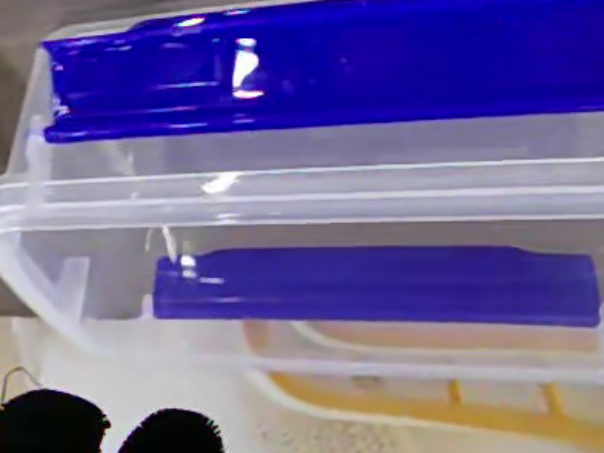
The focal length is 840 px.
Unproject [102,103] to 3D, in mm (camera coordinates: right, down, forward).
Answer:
(-48, -30, 202)

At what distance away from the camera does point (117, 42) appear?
20.2 centimetres

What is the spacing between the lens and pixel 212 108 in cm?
19.9

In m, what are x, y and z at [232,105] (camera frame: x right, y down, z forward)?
(-0.016, -0.028, 0.199)

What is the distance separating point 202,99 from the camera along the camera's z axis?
7.88 inches

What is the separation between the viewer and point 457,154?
0.197 metres

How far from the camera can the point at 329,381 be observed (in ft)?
1.386

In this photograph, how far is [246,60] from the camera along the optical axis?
19.9 centimetres

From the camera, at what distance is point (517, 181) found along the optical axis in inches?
7.38

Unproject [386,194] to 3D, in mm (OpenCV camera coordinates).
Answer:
(16, -7, 190)

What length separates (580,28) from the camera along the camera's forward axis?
0.193 m

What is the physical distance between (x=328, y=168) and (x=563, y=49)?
0.164ft

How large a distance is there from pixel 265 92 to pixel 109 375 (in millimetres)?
263

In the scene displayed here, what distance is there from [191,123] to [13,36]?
0.080 meters

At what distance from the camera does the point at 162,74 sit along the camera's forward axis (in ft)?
0.660
